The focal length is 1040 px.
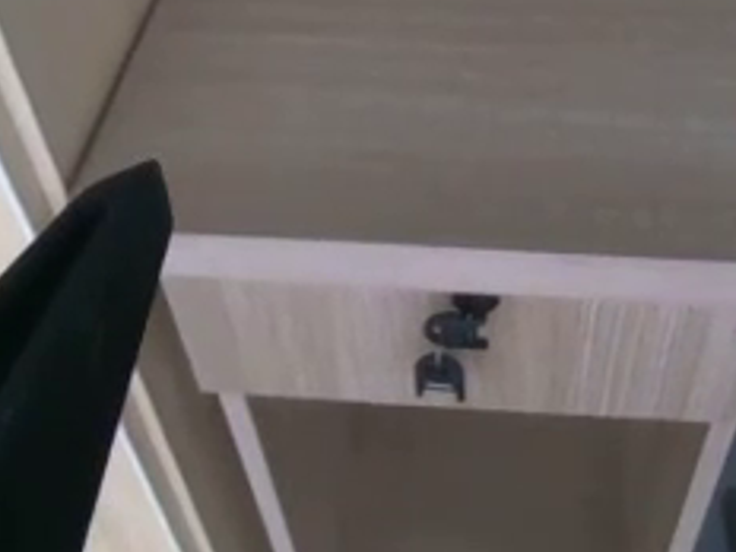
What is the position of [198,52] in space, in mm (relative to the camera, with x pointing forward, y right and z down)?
(507, -80, -107)

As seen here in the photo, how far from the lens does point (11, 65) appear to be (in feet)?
1.322

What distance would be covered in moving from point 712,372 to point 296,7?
27.2cm

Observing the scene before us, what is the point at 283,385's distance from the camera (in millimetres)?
537

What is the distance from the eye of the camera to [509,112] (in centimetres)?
47.0

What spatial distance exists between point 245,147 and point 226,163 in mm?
12

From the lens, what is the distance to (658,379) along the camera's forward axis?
1.632ft

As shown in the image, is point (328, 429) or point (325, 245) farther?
point (328, 429)

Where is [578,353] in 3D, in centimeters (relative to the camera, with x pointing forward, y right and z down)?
(48.7, 10.1, 3.8)

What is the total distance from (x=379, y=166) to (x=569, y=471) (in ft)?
1.923

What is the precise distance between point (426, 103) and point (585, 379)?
15.4 cm

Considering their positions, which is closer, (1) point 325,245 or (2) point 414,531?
(1) point 325,245

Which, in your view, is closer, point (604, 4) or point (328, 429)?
point (604, 4)

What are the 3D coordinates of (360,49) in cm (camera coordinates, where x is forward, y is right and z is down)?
(50.1, -0.2, -10.8)

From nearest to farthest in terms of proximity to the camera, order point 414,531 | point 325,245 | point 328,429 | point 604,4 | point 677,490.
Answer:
point 325,245
point 604,4
point 677,490
point 328,429
point 414,531

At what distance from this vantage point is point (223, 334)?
506 mm

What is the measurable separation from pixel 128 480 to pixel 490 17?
1.073 feet

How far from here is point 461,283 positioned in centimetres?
43.2

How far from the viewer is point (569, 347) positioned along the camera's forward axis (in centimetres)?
48.3

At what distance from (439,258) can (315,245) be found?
0.167 feet

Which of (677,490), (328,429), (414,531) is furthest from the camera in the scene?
(414,531)

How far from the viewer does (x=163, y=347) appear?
566 millimetres

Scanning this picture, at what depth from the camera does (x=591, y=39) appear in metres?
0.497
